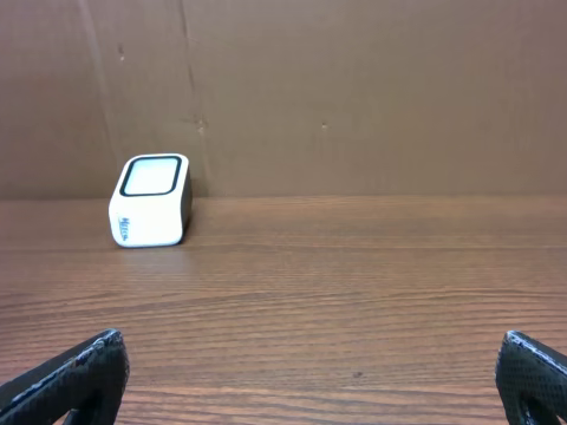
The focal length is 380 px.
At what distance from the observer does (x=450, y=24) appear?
516mm

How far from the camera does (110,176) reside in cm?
66.1

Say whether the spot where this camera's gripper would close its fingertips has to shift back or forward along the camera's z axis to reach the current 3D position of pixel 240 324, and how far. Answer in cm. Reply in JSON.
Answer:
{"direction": "forward", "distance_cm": 27.6}

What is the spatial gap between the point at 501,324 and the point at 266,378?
0.731 ft

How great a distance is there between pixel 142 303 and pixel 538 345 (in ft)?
1.28

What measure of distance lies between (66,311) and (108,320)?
0.172 ft

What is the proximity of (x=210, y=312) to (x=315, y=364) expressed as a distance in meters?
0.12

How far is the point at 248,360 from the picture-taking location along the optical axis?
329 mm

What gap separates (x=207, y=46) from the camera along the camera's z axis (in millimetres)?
559

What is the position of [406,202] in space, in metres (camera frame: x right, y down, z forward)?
(0.198, -0.016, 0.600)

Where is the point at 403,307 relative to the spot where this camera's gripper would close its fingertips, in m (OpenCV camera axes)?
(0.114, 0.061, 0.282)

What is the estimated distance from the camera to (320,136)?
1.972 ft

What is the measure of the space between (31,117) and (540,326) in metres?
0.75

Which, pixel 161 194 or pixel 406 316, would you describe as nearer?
pixel 406 316

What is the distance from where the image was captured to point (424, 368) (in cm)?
30.8

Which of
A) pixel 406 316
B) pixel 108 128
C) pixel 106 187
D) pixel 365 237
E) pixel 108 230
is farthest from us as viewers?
pixel 106 187

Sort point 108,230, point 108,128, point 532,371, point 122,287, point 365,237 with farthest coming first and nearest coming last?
point 108,128 → point 108,230 → point 365,237 → point 122,287 → point 532,371

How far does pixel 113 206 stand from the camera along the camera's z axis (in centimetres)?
49.5

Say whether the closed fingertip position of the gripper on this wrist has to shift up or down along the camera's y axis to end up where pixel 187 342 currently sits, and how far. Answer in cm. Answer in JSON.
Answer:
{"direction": "down", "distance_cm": 8.4}

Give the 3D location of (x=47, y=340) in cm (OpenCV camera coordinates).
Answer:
(-21.7, 11.9, 36.8)

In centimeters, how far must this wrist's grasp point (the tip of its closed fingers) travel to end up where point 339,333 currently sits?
27.1

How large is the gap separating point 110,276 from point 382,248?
327 millimetres

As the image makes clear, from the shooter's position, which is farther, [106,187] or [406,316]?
[106,187]

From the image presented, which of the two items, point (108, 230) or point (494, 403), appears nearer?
point (494, 403)

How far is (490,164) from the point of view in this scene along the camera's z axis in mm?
597

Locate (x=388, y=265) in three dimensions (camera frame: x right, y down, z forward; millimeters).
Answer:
(124, 62, 445)

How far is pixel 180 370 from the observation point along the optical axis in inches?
12.82
